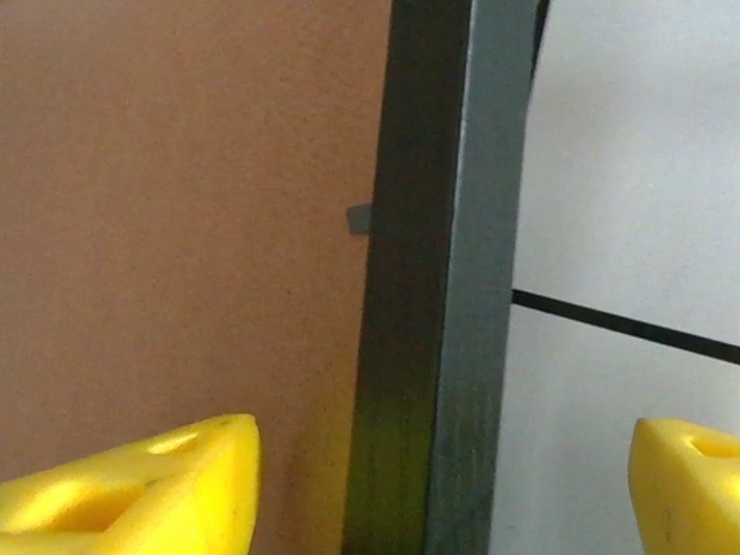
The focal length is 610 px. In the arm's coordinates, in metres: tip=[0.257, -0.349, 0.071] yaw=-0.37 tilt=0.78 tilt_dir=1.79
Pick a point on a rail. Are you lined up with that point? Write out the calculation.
Rail: at (454, 160)
Going straight down, the gripper lands at: (444, 446)
Error right in the image ≈ 0.011 m
Error up in the image ≈ 0.040 m
Image right, in the arm's axes = (cos(yaw), sin(yaw)) = (cos(-0.37), sin(-0.37)) = (0.932, -0.362)
Image up, in the arm's axes = (-sin(yaw), cos(yaw)) = (0.362, 0.932)
Move = error right × image right + error up × image up = 0.011 × (0.932, -0.362) + 0.040 × (0.362, 0.932) = (0.025, 0.033) m
Target = tip + move = (0.257, -0.349) + (0.025, 0.033) = (0.282, -0.316) m
Distance to move = √(0.025² + 0.033²) = 0.041 m
Lined up (within 0.02 m)? 0.041 ≥ 0.02, so no
